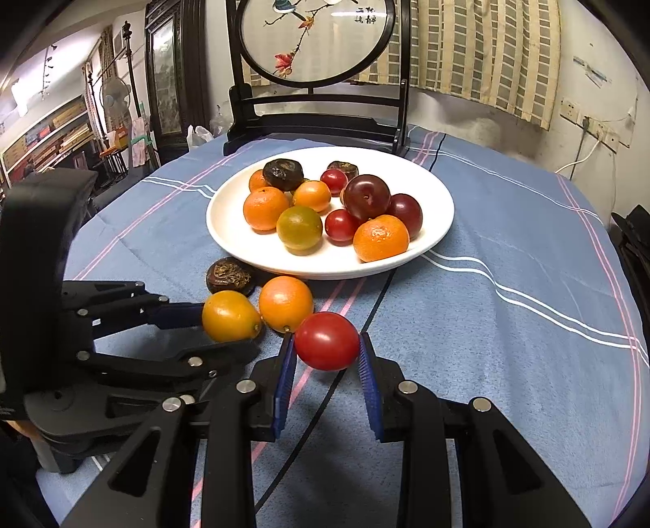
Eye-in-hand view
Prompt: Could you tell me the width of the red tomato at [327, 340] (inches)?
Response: 1.2 inches.

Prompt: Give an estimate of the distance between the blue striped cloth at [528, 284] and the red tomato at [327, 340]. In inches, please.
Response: 8.5 inches.

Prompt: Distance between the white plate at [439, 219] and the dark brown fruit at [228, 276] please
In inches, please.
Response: 7.5 inches.

